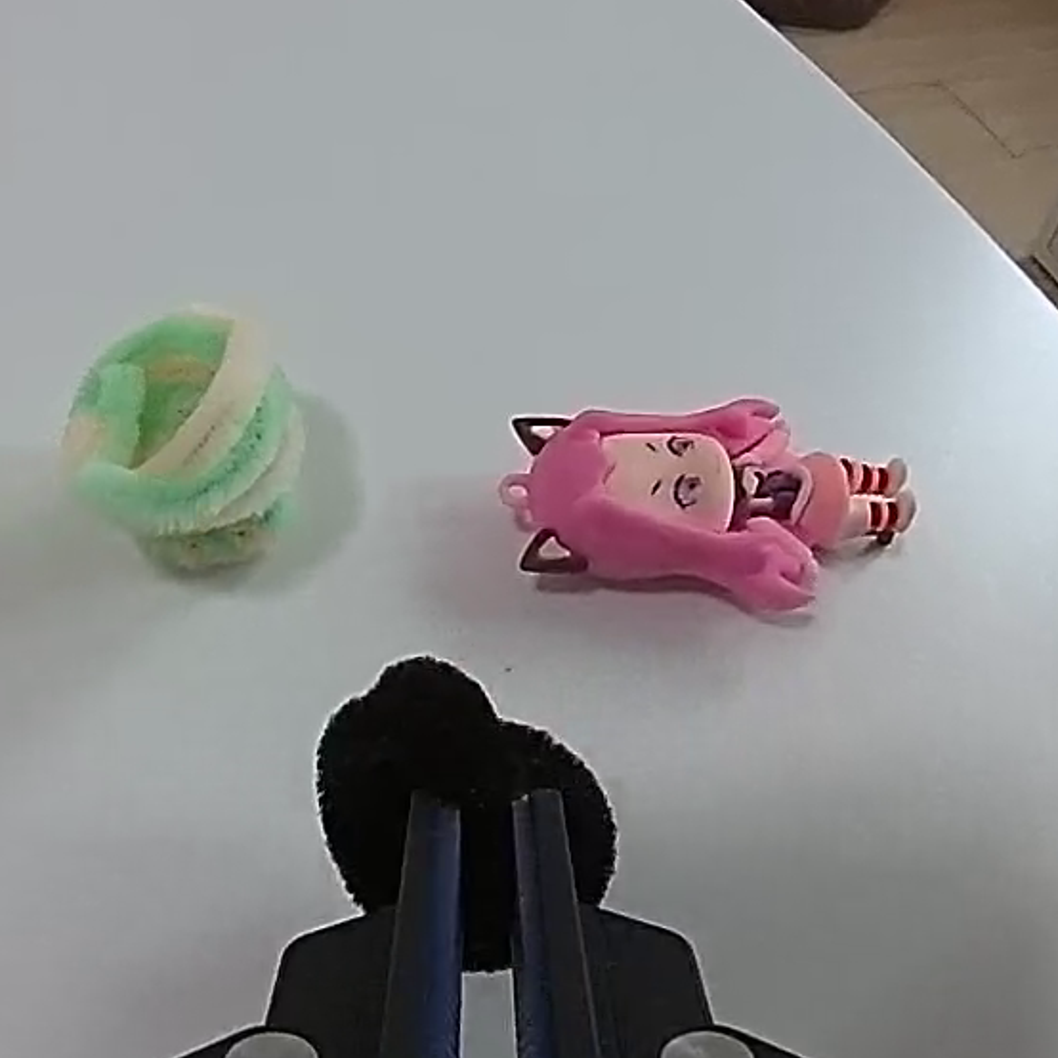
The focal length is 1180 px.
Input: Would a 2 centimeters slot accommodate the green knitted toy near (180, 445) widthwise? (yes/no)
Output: No.
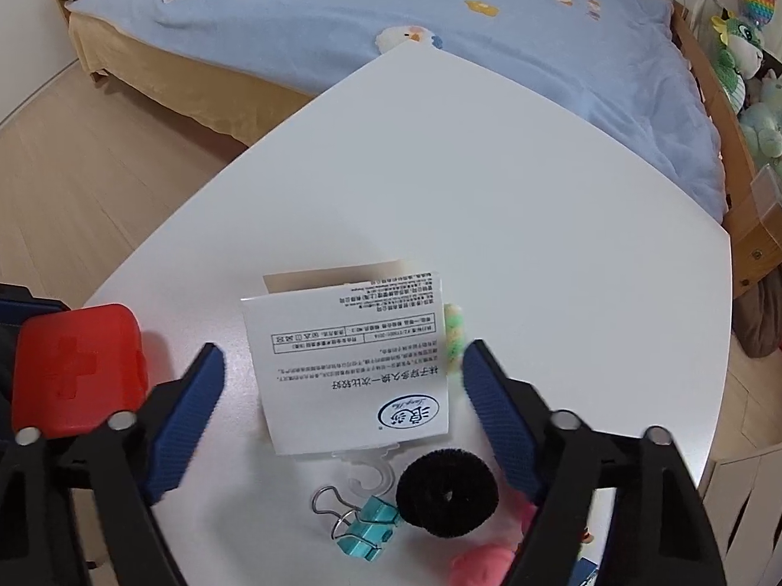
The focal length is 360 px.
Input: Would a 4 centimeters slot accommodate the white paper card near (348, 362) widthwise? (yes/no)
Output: No.
